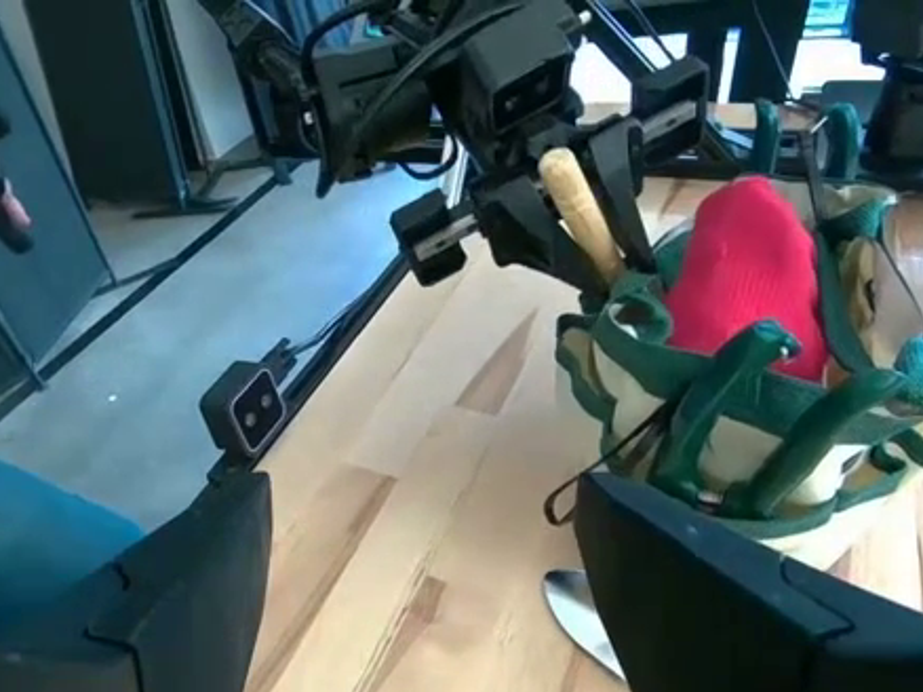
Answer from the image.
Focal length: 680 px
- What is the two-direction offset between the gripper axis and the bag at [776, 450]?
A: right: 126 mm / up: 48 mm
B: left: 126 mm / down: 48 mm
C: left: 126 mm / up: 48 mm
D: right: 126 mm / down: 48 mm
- D: right: 126 mm / down: 48 mm
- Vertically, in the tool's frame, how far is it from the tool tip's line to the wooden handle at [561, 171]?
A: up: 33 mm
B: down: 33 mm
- A: up: 33 mm
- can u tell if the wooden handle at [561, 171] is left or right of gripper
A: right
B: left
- A: right
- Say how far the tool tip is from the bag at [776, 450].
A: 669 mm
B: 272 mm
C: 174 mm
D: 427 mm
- C: 174 mm
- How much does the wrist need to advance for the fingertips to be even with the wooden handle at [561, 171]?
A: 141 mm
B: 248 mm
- B: 248 mm
